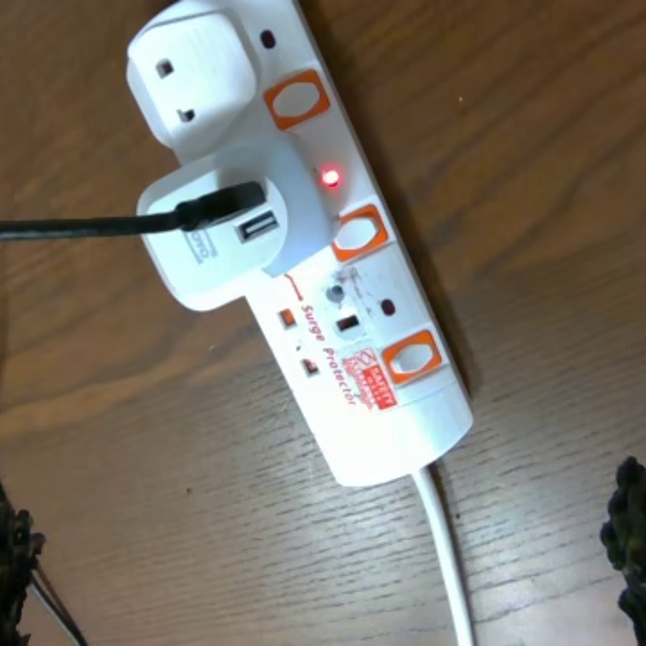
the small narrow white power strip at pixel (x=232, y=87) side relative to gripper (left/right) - left
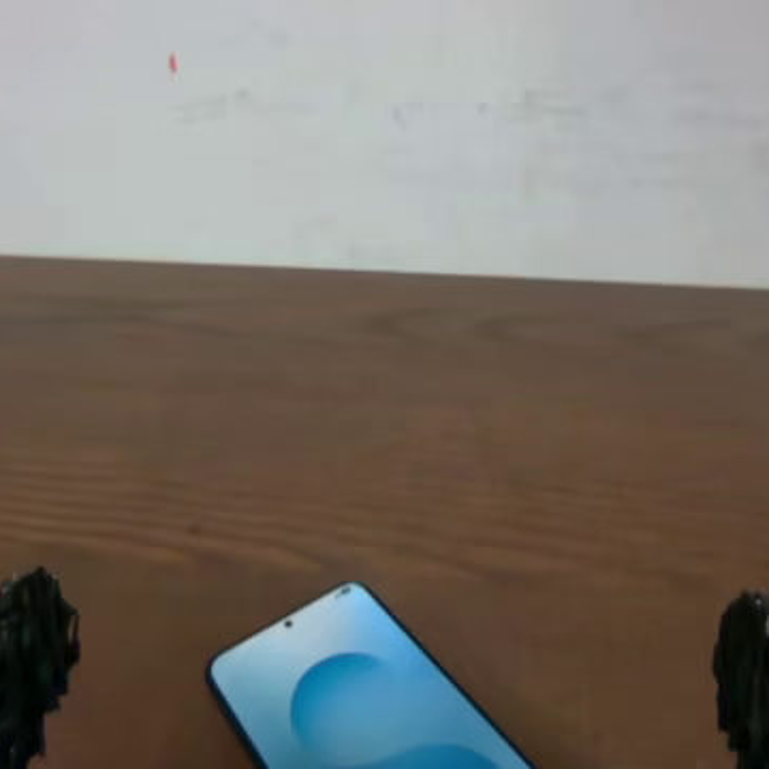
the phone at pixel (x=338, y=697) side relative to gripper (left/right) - left
